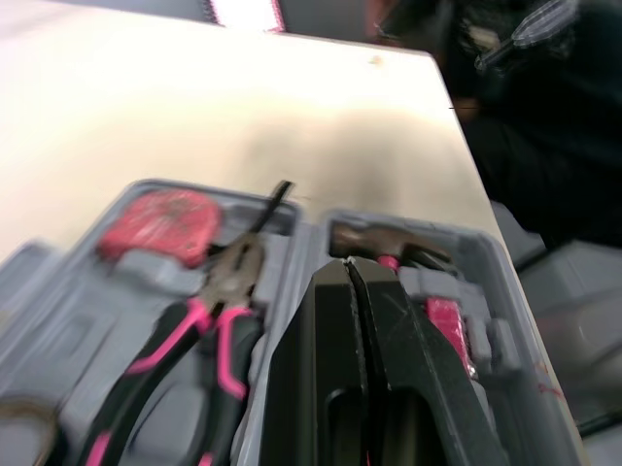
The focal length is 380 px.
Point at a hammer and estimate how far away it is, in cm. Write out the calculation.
Location: (390, 245)
Endpoints: (332, 234), (453, 264)
Apparent size = sqrt((453 - 332)^2 + (264 - 234)^2) = 125 px
Real size ≈ 7.7 cm
Distance from the camera = focal length * real size / apparent size = 380 * 7.7 / 125 = 23.4 cm
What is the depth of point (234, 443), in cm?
14.6
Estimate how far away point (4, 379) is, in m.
0.156
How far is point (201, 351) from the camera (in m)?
0.174
